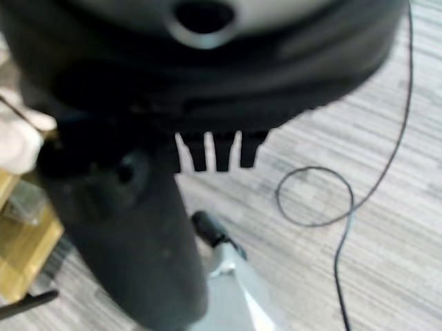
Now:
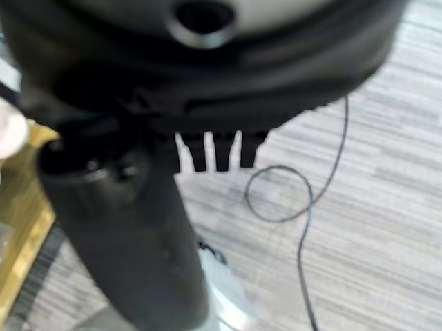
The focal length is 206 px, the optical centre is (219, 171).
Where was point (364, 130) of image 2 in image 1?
[423, 139]
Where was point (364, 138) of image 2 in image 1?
[422, 149]
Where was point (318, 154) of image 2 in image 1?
[365, 159]
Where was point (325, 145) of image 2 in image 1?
[375, 151]
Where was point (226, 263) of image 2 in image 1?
[246, 259]
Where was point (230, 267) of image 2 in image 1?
[250, 264]
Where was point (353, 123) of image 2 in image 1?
[411, 130]
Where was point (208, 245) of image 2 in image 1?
[231, 239]
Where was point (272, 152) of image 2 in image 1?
[313, 151]
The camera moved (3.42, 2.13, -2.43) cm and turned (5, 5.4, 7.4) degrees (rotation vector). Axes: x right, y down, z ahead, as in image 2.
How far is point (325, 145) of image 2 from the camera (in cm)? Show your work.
In image 1: (375, 151)
Lens distortion: small
With the camera's turn undone = (375, 151) rotated by (-5, -5.4, -7.4) degrees = (343, 152)
Parallax in x = 343 − 325 = 18 px
Pixels from centre = 343 − 219 = 124 px
Depth = (focal length × move right − pixels from centre × move ahead) ÷ parallax = (206 × 3.42 − 124 × (-2.43)) ÷ 18 = (704.52 − (-301.32)) ÷ 18 = 1005.84 ÷ 18 = 55.9 cm
